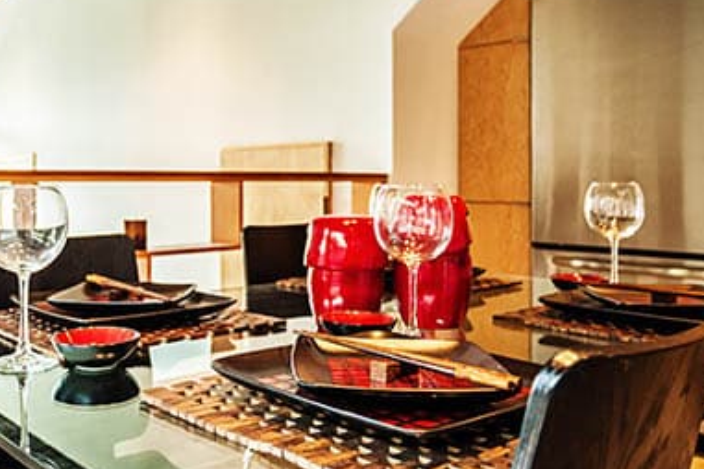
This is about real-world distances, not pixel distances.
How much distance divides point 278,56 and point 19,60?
3.07m

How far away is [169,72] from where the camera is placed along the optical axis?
433 cm

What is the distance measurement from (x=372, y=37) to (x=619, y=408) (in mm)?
2740

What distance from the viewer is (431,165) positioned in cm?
329

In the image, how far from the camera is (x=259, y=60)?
3.74m

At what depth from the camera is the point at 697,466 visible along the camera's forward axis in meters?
3.00

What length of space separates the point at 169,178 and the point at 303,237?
31.8 inches

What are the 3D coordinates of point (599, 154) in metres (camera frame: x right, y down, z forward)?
(0.88, -0.30, 3.05)

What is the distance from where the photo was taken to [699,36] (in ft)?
9.24

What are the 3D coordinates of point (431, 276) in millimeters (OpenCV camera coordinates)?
(113, 60, 1230)

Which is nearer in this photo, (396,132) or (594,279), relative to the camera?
(594,279)

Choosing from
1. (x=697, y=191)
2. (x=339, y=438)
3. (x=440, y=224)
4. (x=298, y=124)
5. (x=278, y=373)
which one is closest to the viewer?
(x=339, y=438)

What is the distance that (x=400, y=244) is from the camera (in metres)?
1.17

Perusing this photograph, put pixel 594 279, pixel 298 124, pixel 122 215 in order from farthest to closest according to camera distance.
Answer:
pixel 122 215, pixel 298 124, pixel 594 279

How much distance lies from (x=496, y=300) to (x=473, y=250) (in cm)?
168

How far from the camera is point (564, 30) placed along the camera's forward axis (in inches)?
122

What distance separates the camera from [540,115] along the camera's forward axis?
318 cm

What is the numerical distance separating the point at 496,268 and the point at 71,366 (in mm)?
2603

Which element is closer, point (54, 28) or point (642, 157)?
point (642, 157)

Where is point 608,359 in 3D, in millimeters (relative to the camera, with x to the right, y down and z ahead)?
(166, 81, 566)

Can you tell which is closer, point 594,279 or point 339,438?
point 339,438

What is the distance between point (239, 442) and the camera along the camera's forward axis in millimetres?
753

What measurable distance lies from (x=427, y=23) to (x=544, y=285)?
1483 mm
